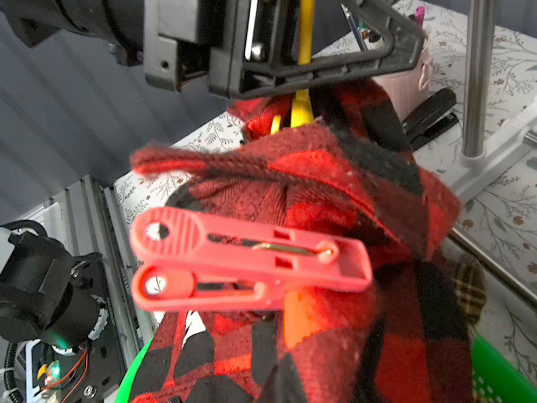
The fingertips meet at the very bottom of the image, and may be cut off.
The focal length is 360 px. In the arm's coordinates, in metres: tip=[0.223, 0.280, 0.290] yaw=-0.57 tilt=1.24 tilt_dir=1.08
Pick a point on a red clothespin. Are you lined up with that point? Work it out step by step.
Red clothespin: at (202, 253)
Going straight down, the gripper lands at: (318, 389)
Error right in the picture ≈ -0.016 m
Error up in the picture ≈ 0.014 m
Picture right, in the arm's axes = (cos(yaw), sin(yaw)) = (cos(-0.57), sin(-0.57)) = (0.842, -0.540)
Picture up, in the arm's axes = (-sin(yaw), cos(yaw)) = (0.540, 0.842)
Move = error right × picture right + error up × picture up = -0.016 × (0.842, -0.540) + 0.014 × (0.540, 0.842) = (-0.006, 0.020) m
New position = tip + move = (0.223, 0.280) + (-0.006, 0.020) = (0.217, 0.300) m
Distance to move = √((-0.006)² + 0.020²) = 0.021 m
Lined up (within 0.02 m)? 0.021 ≥ 0.02, so no
